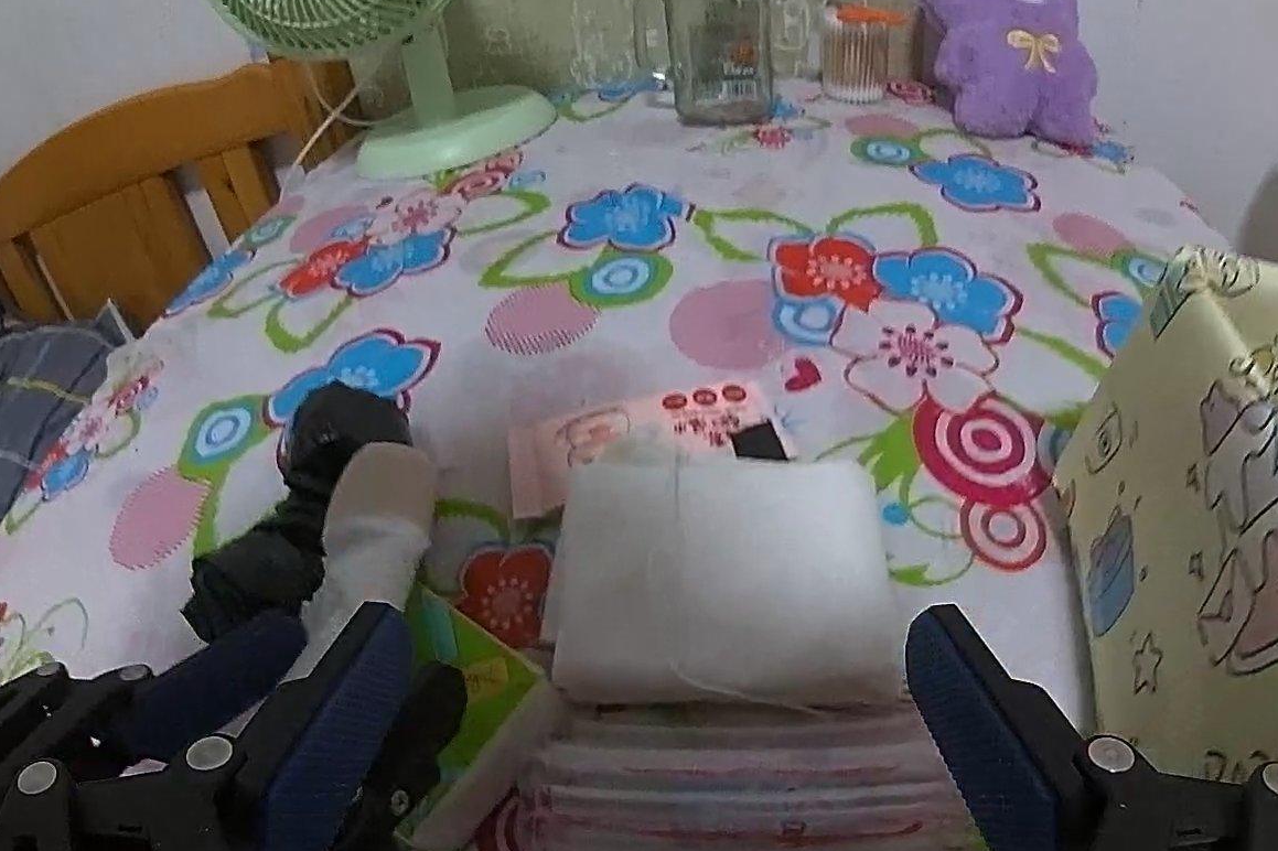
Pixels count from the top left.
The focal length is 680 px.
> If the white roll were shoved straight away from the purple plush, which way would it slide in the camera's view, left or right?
left
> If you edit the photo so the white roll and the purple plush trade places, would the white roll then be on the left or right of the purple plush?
right
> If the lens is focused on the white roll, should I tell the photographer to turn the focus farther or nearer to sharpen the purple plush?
farther
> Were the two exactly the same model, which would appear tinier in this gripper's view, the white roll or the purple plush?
the purple plush
